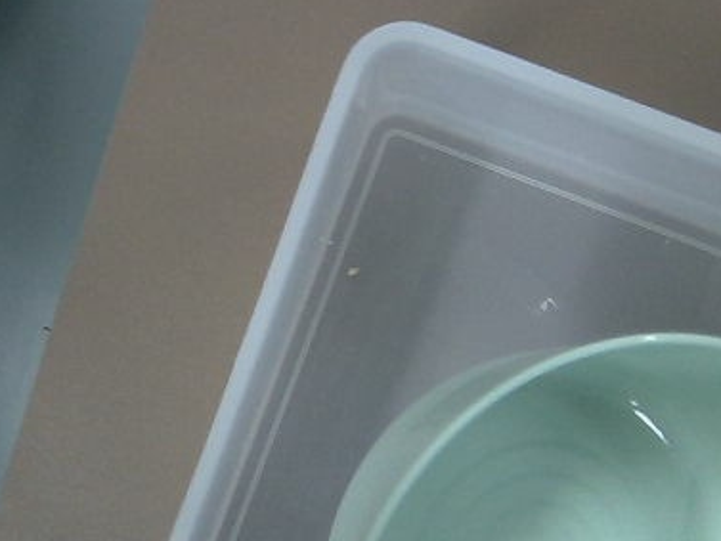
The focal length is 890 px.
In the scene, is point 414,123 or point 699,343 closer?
point 699,343

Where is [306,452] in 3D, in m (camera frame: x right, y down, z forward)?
(-0.019, 0.063, 0.316)

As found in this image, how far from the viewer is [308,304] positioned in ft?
1.023

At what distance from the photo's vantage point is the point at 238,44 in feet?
0.997

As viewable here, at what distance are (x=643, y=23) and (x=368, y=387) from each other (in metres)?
0.155

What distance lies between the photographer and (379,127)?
306mm

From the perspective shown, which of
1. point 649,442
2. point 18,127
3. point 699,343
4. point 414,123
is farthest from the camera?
point 18,127

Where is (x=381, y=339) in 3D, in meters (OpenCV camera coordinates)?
(0.007, 0.024, 0.313)

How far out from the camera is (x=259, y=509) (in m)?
0.318

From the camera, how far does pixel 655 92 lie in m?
0.309

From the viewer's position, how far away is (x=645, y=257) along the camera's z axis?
31.2cm

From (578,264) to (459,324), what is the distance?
0.147 ft

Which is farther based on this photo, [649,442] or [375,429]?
[375,429]

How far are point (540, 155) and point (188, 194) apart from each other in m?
0.121

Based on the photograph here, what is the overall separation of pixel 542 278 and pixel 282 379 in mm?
96

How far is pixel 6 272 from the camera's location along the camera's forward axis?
114.3 cm

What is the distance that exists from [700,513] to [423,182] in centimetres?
13.2

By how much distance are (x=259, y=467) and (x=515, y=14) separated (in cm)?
18.0

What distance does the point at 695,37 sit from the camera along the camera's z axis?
30.7cm

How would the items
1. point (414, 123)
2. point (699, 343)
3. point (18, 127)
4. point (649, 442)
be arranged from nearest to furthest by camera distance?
point (699, 343) < point (649, 442) < point (414, 123) < point (18, 127)

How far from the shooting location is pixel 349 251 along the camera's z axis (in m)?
0.310

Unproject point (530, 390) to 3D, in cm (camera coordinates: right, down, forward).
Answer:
(4.4, 3.1, 23.9)
